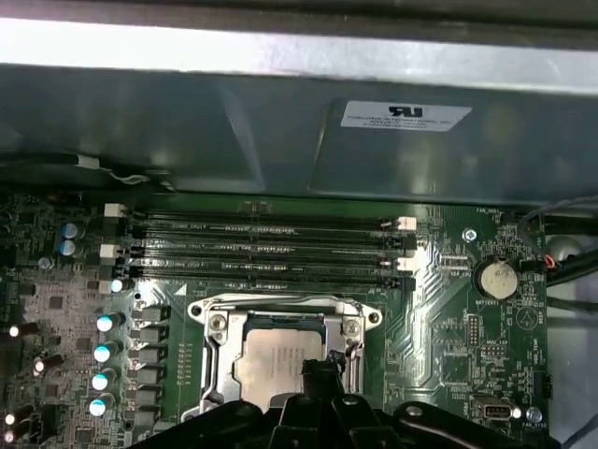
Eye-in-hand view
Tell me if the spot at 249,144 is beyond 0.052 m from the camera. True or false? True.
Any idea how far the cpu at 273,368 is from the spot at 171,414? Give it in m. 0.060
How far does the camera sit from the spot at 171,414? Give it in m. 0.192
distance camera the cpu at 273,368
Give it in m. 0.188
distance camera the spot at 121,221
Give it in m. 0.187
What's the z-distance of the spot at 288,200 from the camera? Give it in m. 0.205
